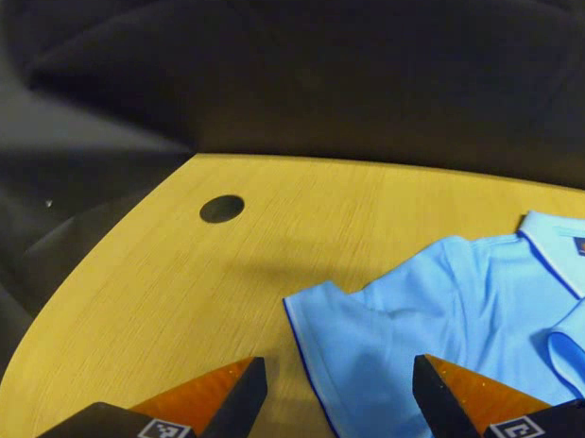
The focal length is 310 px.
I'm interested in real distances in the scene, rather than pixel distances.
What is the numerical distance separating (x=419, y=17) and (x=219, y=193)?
30.3 centimetres

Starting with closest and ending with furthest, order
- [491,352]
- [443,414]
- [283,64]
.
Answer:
[443,414], [491,352], [283,64]

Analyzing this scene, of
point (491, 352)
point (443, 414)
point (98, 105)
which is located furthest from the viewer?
point (98, 105)

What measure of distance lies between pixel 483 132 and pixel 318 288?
0.256 metres

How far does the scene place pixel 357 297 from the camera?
21.7 cm

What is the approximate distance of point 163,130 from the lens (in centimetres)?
39.9

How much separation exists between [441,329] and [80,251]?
1.730 feet

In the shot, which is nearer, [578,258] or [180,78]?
[578,258]

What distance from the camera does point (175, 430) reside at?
66mm

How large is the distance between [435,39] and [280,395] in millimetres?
347

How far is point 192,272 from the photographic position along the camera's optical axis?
258mm

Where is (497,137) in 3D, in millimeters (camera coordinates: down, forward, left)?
(-106, 267, -222)

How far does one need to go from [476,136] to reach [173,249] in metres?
0.349

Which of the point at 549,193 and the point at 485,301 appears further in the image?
the point at 549,193

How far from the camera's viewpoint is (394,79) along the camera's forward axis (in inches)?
10.12

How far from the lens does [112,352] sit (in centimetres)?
19.3

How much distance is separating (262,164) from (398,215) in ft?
0.651

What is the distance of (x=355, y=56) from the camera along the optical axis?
248 mm

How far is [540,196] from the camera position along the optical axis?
279mm

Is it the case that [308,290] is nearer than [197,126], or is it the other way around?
[308,290]

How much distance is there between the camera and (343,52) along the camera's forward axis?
24.7 centimetres

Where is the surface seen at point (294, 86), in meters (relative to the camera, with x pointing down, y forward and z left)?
(-0.160, 0.295, 0.002)

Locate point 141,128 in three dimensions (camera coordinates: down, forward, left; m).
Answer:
(-0.153, 0.400, 0.233)
